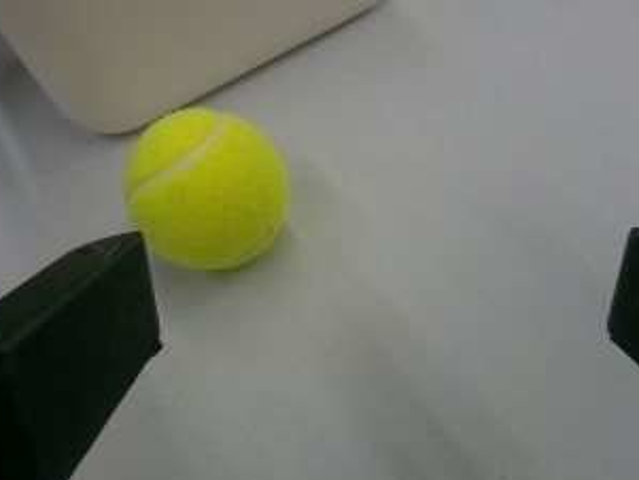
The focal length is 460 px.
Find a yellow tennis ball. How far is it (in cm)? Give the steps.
Pixel: (204, 179)
Edges: (124, 189), (287, 189)
Span in pixels = 287 − 124 = 163 px
Real span ≈ 6.3 cm
Depth = focal length × real span / span in pixels = 460 × 6.3 / 163 = 17.8 cm
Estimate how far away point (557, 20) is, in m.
0.312
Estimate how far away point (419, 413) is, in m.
0.170
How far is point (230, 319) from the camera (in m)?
0.197
